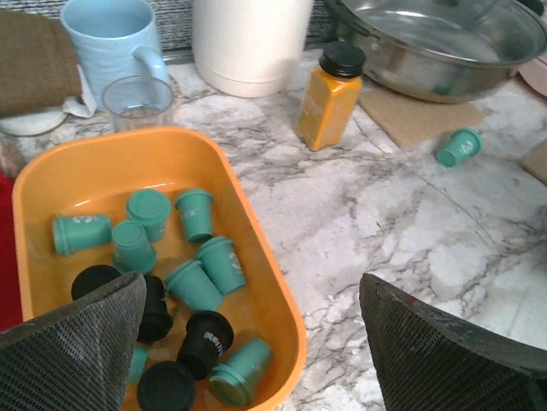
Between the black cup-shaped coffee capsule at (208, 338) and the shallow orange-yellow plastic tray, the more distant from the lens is the shallow orange-yellow plastic tray.
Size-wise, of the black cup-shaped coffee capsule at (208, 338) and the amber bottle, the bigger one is the amber bottle.
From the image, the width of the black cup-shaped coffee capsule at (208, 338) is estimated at 3 centimeters.
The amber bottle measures 5 centimeters across.
